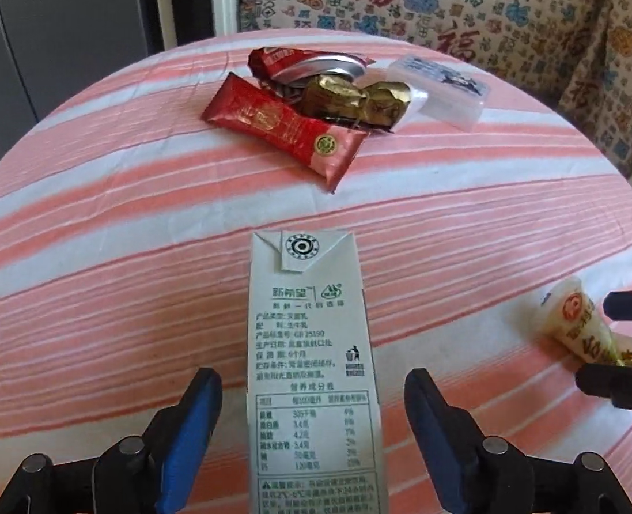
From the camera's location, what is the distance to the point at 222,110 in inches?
9.29

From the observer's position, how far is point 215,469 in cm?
11.4

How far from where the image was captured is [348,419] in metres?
0.094

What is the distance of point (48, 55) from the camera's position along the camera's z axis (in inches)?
24.22

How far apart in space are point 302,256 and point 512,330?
11.7cm

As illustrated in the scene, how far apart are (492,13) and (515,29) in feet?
0.279

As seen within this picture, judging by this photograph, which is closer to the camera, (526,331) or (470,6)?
(526,331)

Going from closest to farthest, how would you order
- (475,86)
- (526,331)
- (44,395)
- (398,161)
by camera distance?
(44,395), (526,331), (398,161), (475,86)

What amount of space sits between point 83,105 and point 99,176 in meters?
0.129

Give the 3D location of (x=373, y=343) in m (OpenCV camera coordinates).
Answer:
(0.025, 0.037, 0.152)

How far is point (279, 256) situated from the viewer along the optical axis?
123 mm

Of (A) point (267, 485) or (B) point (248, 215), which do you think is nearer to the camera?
(A) point (267, 485)

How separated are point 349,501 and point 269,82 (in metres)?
0.236

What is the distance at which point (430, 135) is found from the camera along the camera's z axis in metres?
0.258

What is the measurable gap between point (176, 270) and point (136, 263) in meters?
0.023

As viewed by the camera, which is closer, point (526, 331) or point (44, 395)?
point (44, 395)

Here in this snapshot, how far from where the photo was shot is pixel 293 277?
11.9cm

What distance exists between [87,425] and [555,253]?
276mm

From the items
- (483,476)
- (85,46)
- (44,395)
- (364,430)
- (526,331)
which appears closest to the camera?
(483,476)

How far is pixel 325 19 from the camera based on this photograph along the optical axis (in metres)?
0.723

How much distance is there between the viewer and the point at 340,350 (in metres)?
0.106

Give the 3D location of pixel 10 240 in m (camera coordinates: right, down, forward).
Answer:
(-0.196, -0.016, 0.168)

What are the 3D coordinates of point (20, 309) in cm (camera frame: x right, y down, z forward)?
(-15.9, 2.4, 14.3)
